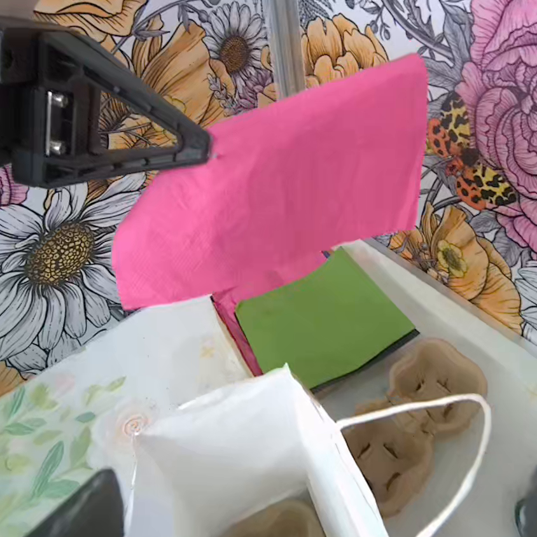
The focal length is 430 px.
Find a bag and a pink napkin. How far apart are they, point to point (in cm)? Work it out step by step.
Bag: pixel (252, 446), depth ≈ 36.2 cm
Pink napkin: pixel (306, 181), depth ≈ 24.0 cm
Offset across the image ≈ 19.8 cm
Depth offset = 36.2 - 24.0 = 12.2 cm
Total distance = √(offset across the image² + depth offset²) = √(19.8² + 12.2²) = 23.3 cm
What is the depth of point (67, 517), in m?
0.077
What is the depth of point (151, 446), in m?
0.298
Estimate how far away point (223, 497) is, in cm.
40.4
